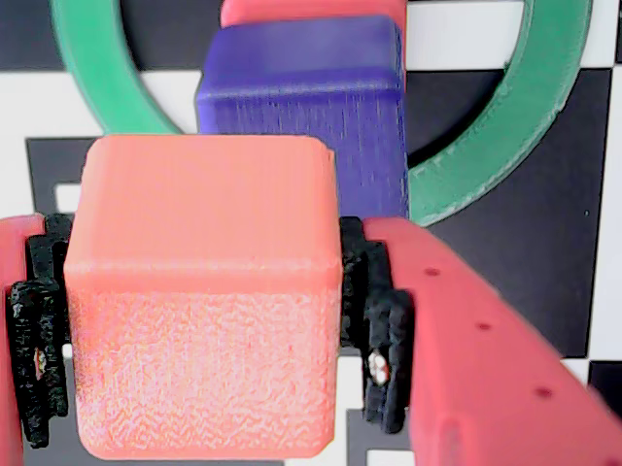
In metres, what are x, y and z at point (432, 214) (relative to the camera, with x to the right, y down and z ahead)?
(0.022, -0.003, 0.144)

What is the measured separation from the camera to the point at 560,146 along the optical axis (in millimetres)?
138

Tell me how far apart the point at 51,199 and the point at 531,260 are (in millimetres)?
114

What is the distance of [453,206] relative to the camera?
143mm

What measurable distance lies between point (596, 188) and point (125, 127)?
106 mm

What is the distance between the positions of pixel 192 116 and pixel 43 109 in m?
0.035

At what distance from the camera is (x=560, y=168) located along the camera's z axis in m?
0.139

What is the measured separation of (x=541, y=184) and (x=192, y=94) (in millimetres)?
80

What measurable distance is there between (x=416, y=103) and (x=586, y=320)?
0.069 m

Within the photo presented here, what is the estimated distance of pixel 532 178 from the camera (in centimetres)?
14.1

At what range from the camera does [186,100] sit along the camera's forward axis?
138mm

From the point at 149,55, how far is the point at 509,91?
3.04 inches

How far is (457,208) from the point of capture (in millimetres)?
143

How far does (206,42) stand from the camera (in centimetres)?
13.3

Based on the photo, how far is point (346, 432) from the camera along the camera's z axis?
167mm

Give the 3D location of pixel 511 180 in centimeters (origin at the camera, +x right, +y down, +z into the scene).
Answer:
(4.0, -1.1, 14.1)

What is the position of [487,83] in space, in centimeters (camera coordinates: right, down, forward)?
(3.3, -3.1, 13.4)

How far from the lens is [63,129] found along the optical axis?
14.1 cm
